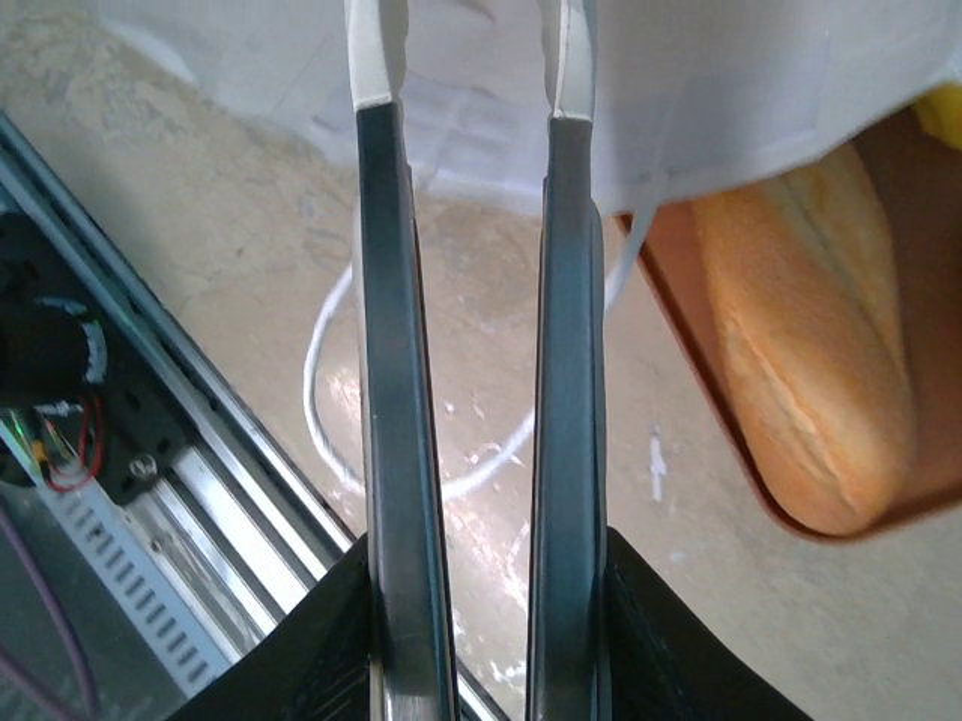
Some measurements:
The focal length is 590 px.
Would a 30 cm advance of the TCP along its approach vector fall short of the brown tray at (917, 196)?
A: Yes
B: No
B

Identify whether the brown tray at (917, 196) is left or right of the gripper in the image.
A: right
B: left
A

